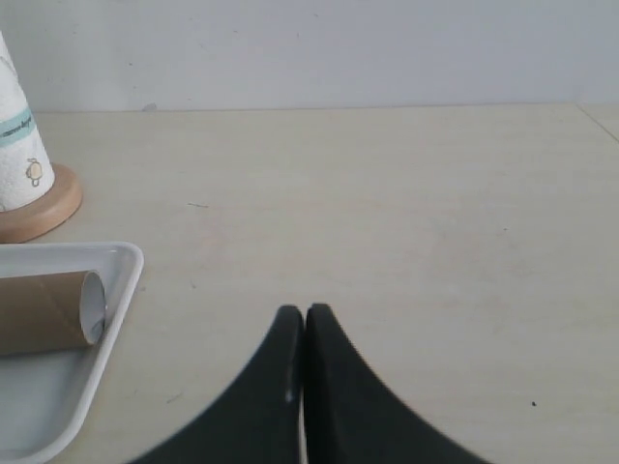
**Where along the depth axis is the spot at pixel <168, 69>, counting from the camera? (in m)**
0.639

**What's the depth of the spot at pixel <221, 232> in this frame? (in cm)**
44.4

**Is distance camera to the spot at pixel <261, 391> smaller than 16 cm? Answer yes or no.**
yes

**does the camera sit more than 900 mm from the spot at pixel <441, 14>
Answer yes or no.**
no

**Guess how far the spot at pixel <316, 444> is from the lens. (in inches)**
3.3

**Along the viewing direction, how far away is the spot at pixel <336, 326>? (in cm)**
10.2

